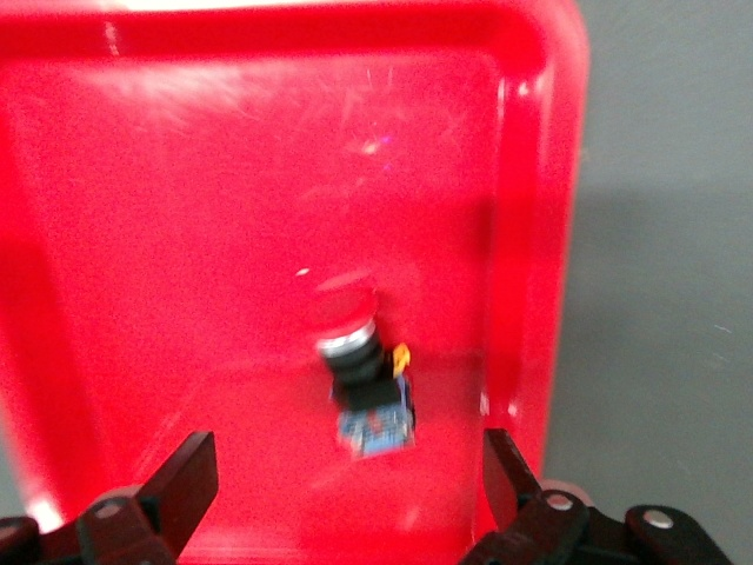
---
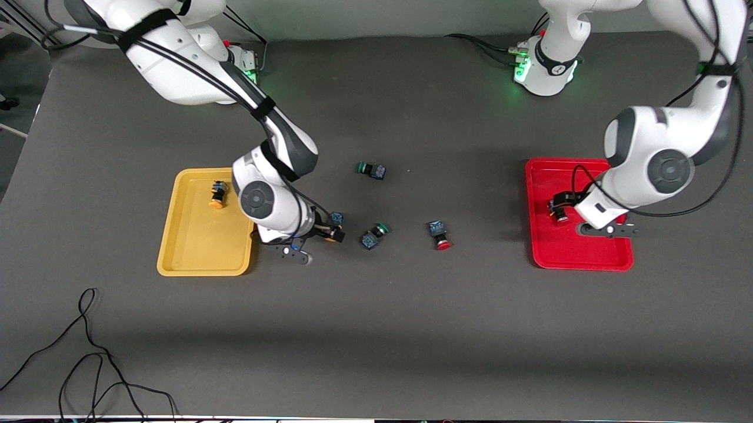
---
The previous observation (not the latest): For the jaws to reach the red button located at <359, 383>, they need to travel 1 millimetre to the right, 14 millimetres up and 48 millimetres forward.
